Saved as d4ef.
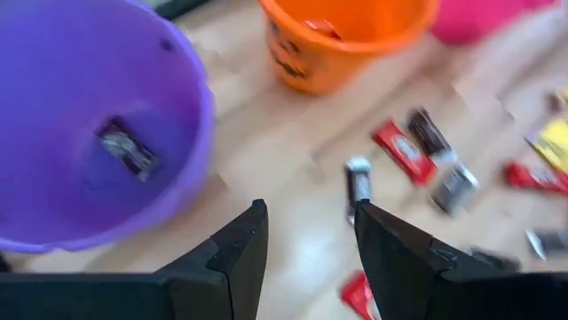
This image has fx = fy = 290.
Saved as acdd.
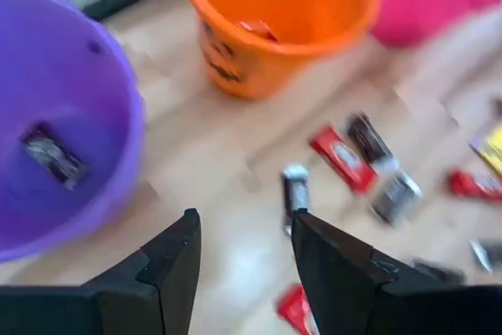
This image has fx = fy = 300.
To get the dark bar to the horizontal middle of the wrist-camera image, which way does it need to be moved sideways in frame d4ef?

right

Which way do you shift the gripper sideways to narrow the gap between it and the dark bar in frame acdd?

left

